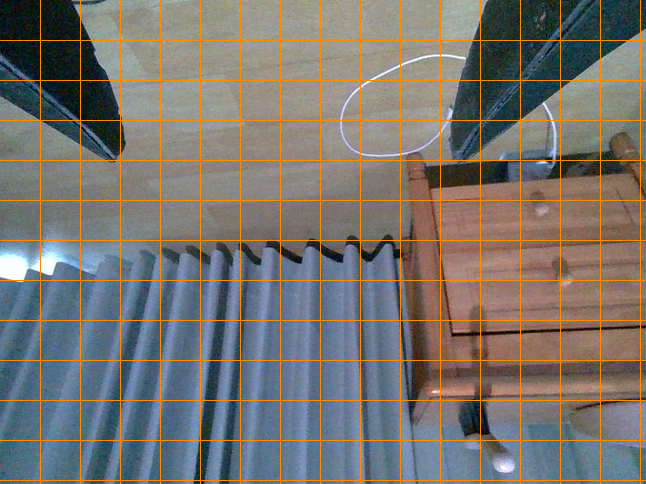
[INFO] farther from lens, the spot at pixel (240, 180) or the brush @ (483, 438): The spot at pixel (240, 180).
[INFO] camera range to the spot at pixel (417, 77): 74.0 centimeters.
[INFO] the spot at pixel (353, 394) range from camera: 87.1 centimeters.
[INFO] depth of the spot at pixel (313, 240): 124.9 centimeters.
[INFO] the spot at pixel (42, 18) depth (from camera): 7.6 centimeters.
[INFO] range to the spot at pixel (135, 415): 90.2 centimeters.
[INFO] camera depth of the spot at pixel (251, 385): 91.2 centimeters.
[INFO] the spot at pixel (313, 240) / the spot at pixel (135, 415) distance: 65.5 centimeters.
